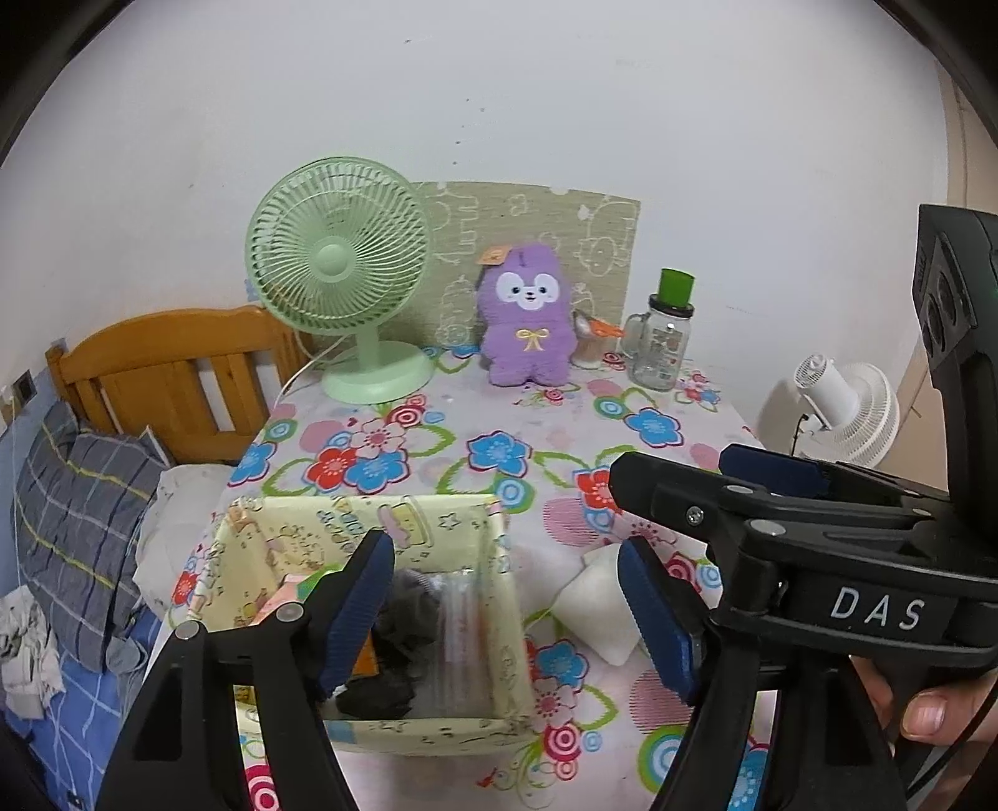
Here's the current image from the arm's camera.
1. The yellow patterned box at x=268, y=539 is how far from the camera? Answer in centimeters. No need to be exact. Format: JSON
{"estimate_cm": 25}
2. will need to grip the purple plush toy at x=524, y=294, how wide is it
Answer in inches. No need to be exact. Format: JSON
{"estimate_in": 5}
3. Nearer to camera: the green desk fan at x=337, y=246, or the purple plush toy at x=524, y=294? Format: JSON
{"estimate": "green desk fan"}
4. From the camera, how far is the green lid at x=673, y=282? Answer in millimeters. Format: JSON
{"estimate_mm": 480}
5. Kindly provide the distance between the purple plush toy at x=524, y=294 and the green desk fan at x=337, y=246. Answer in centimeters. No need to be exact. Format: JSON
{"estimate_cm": 28}
